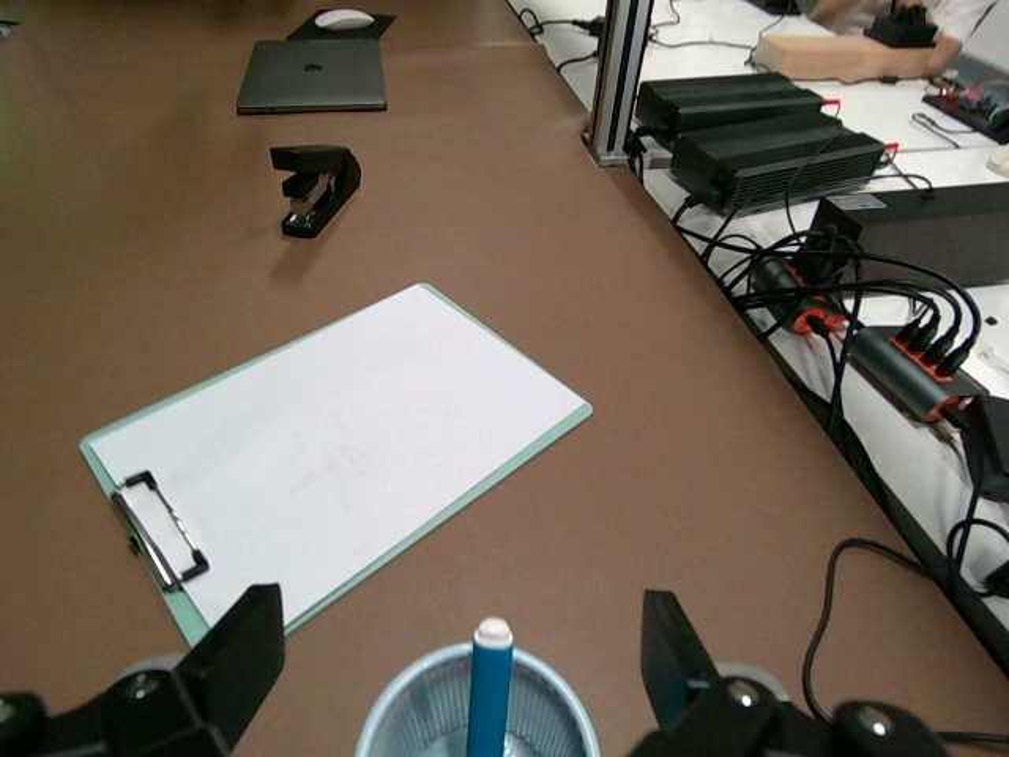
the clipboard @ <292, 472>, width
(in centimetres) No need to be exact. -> 30 cm
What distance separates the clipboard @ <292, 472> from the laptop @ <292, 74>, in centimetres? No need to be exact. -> 78 cm
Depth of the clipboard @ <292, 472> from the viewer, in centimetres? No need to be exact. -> 42 cm
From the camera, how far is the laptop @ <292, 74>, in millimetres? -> 948 mm
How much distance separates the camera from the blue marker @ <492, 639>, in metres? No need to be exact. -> 0.23 m
